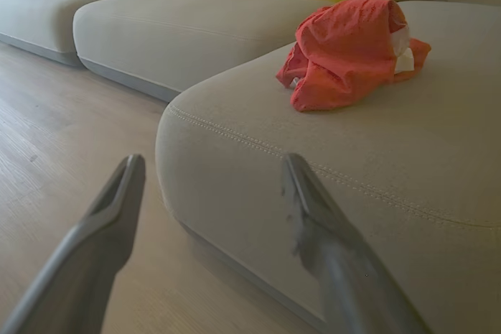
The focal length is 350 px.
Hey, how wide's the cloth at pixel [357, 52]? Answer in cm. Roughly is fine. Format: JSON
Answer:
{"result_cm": 14}
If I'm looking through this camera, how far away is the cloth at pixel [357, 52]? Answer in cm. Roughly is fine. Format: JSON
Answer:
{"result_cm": 50}
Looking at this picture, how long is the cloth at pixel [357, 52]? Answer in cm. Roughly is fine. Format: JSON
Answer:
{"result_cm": 20}
